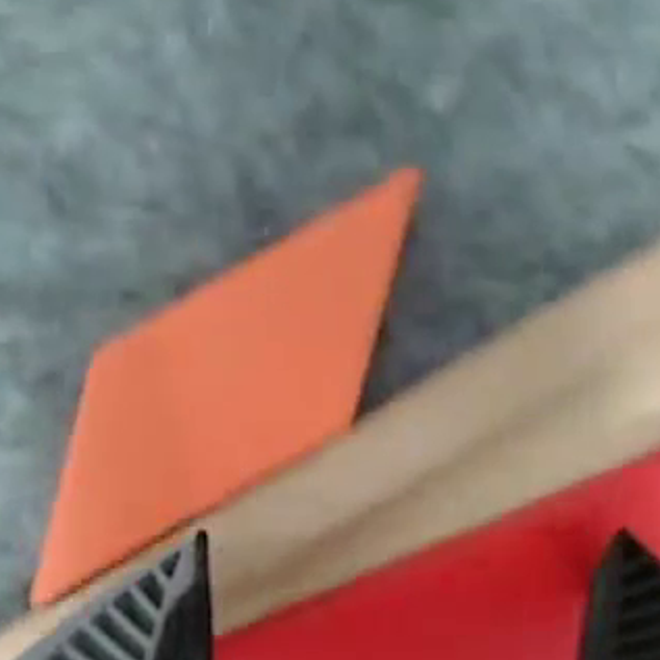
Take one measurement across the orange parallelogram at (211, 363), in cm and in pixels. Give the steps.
Real size ≈ 2.5 cm
Edge pixels: (175, 302), (273, 469)
Size in pixels = √((273 - 175)² + (469 - 302)²) = 194 px
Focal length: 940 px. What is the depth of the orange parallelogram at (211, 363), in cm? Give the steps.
Depth = focal length × real size / size in pixels = 940 × 2.5 / 194 = 12.1 cm
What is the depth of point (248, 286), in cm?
11.8
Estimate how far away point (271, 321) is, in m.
0.119
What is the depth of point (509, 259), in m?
0.117
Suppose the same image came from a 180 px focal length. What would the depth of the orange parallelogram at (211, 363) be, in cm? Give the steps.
Depth = focal length × real size / size in pixels = 180 × 2.5 / 194 = 2.3 cm
